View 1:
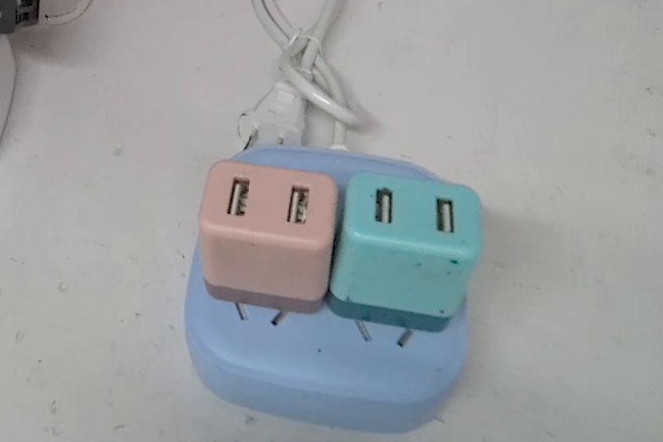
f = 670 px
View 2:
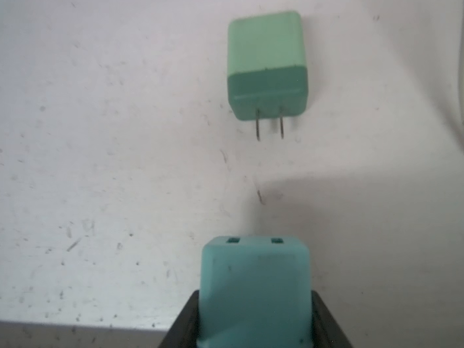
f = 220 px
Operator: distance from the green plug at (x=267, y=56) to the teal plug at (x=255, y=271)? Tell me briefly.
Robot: Around 3.7 inches, point to point.
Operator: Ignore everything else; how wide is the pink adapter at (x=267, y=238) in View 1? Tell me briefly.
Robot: About 1.5 inches.
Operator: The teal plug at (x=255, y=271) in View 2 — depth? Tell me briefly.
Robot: 3.1 inches from the camera.
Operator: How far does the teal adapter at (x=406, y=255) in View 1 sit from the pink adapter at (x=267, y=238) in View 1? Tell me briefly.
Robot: 1.6 inches or so.
